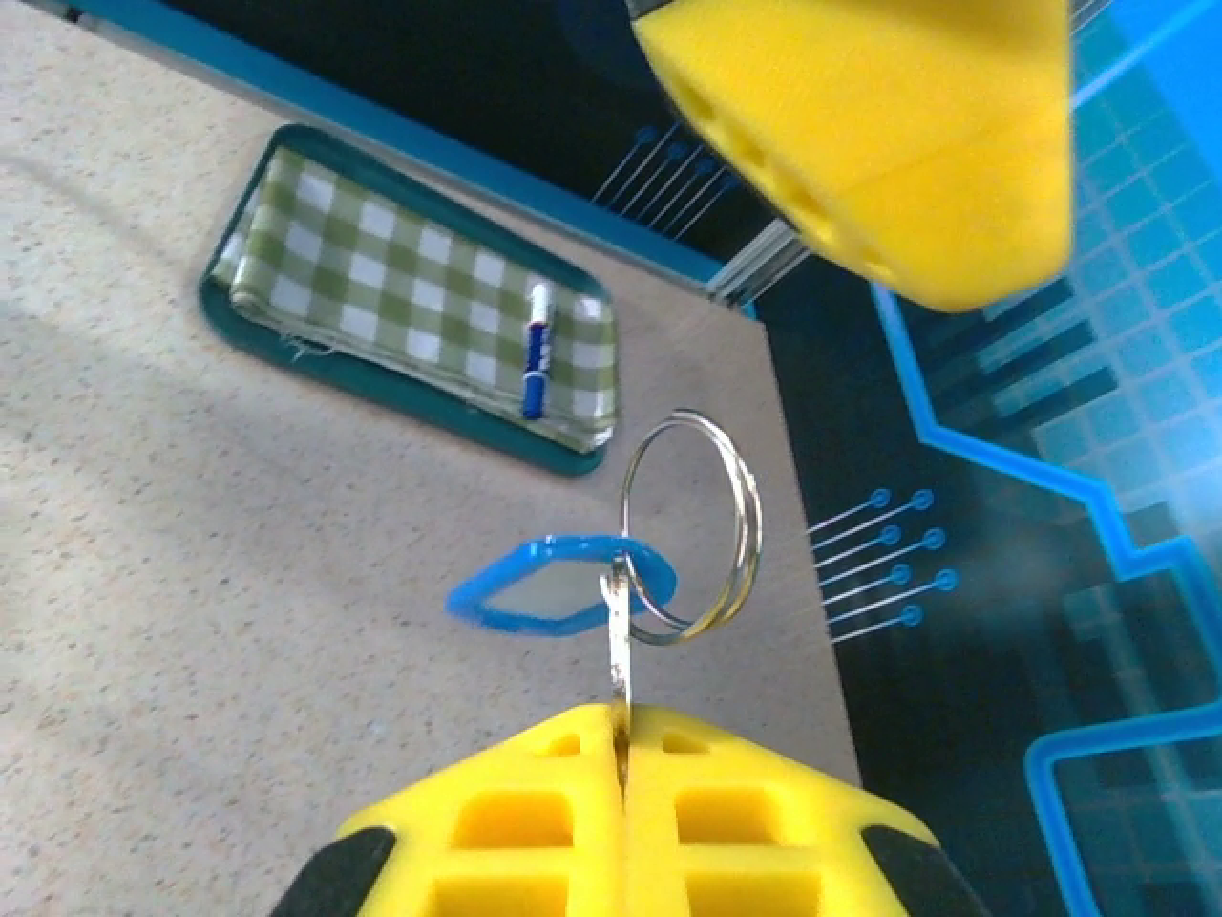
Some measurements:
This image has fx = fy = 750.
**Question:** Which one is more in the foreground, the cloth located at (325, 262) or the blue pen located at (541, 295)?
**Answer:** That would be the cloth.

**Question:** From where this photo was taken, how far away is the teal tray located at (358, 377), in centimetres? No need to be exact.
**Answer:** Looks like 51 centimetres.

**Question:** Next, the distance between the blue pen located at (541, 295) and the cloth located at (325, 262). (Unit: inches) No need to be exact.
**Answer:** My estimate is 7 inches.

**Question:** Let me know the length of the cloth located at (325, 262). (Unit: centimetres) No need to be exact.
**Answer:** close to 31 centimetres

